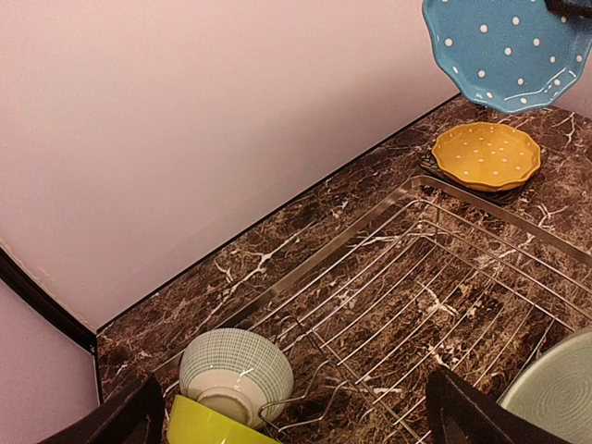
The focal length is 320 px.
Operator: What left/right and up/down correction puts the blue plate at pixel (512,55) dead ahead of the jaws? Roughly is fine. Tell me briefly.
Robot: 9 in right and 6 in up, then it's aligned.
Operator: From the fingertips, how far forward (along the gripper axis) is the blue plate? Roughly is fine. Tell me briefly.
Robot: Around 9 in to go.
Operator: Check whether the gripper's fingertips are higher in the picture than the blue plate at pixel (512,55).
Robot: No.
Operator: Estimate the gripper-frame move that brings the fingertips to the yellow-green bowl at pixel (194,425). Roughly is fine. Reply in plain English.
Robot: 3 in left, 5 in down and 2 in forward to reach the yellow-green bowl at pixel (194,425).
